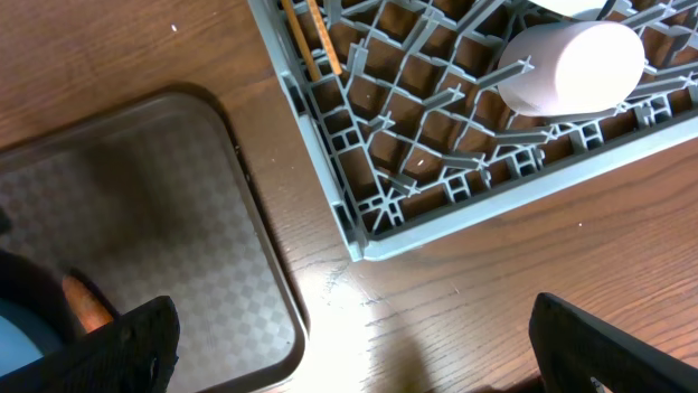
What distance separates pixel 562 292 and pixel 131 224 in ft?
1.438

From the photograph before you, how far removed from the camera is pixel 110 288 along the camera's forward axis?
14.13 inches

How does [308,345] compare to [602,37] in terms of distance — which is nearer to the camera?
[602,37]

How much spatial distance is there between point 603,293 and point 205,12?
1.578ft

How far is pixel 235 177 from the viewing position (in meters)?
0.348

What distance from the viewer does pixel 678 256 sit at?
0.371m

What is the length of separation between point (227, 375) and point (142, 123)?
26.6cm

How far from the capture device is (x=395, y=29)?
0.333 meters

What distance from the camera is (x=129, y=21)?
0.330m

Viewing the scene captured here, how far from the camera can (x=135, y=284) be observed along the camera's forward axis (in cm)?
35.9

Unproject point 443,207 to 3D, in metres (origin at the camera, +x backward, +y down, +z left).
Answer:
(-0.349, 0.011, -0.091)

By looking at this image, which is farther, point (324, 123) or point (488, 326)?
point (488, 326)

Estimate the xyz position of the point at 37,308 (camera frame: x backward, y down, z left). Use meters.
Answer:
(-0.359, 0.112, 0.313)

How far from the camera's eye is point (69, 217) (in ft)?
1.145

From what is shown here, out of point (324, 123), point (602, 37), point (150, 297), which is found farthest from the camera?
point (150, 297)

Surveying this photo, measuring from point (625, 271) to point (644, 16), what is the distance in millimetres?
242

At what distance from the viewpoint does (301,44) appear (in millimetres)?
317

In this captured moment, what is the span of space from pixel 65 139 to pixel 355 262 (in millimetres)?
302

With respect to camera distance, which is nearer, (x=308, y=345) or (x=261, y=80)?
(x=261, y=80)

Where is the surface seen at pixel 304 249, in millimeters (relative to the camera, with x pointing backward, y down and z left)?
(-361, 52, 44)

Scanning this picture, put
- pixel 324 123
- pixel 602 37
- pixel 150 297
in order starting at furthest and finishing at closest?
pixel 150 297 > pixel 324 123 > pixel 602 37

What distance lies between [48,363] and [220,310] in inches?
12.81

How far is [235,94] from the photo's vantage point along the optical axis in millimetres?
341
